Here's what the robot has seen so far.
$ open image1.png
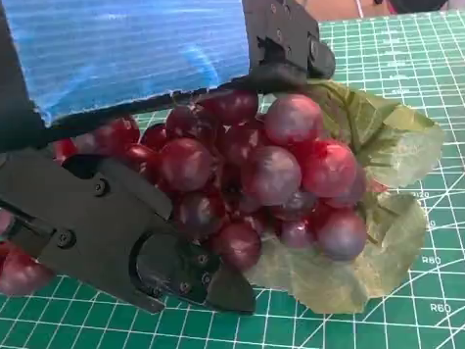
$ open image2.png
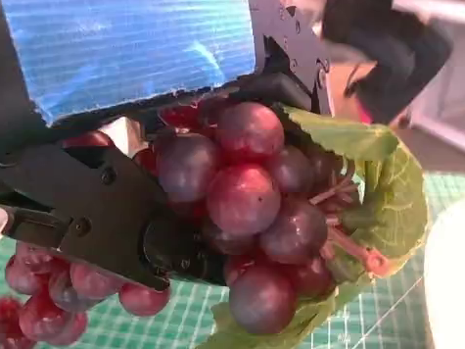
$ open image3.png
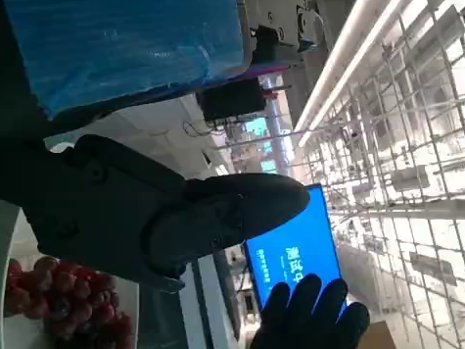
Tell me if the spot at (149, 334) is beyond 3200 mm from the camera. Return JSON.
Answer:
{"answer": false}
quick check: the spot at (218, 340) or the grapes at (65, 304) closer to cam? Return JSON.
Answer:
{"answer": "grapes at (65, 304)"}
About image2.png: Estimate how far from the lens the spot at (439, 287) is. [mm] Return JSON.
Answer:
{"answer_mm": 179}
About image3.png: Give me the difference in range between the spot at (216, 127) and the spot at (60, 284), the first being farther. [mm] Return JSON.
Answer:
{"answer_mm": 2035}
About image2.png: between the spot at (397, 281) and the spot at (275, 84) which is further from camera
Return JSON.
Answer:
{"answer": "spot at (397, 281)"}
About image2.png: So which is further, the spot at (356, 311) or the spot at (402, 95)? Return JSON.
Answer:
{"answer": "spot at (402, 95)"}
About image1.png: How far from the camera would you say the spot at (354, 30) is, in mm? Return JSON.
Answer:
{"answer_mm": 284}
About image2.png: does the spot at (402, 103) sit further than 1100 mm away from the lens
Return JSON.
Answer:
{"answer": true}
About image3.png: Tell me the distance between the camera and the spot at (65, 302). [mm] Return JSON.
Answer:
{"answer_mm": 309}
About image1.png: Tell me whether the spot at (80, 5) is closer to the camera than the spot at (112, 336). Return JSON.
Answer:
{"answer": true}
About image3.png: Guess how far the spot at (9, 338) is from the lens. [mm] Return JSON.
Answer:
{"answer_mm": 289}
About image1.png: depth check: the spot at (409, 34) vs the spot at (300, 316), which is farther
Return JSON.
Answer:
{"answer": "spot at (409, 34)"}
